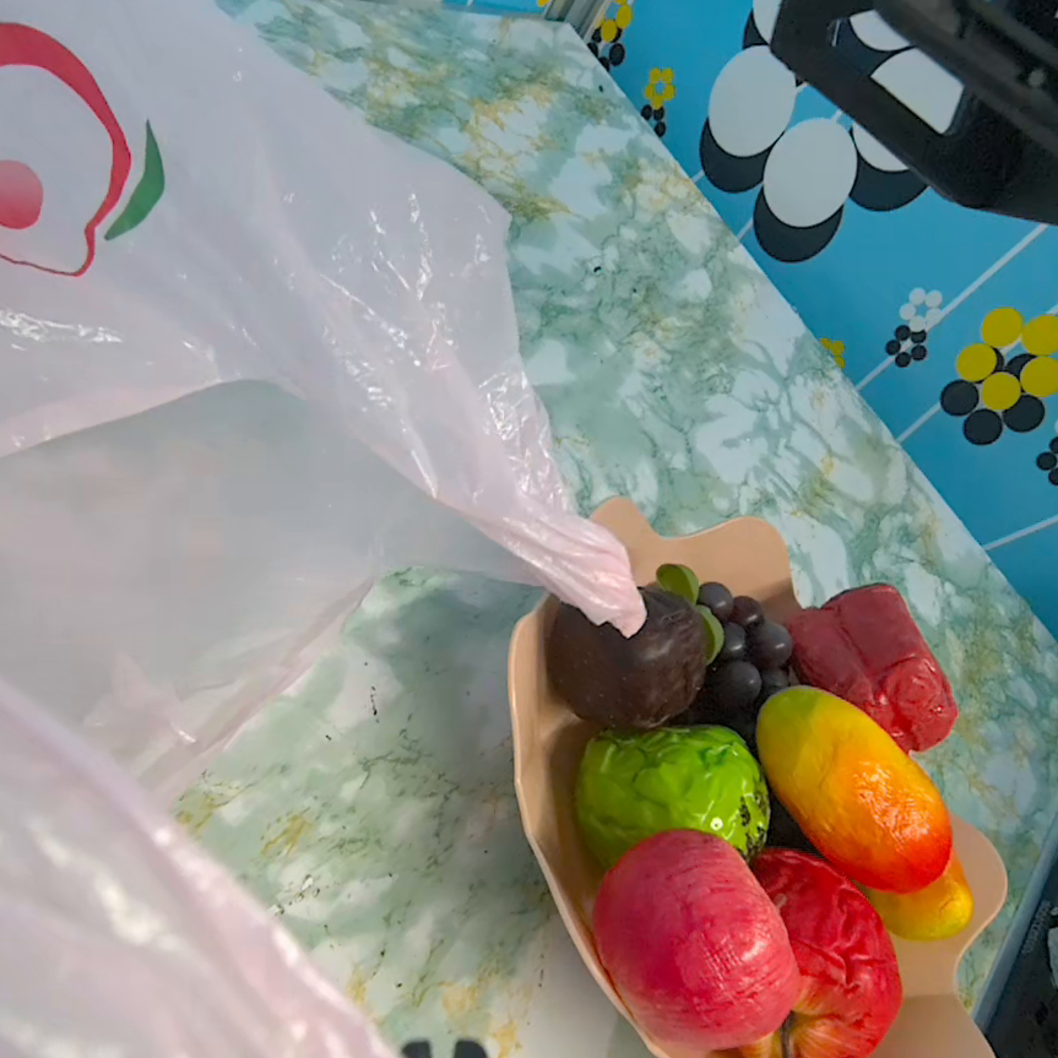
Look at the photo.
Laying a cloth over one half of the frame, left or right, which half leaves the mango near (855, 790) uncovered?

left

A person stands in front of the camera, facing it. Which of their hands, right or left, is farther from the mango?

right

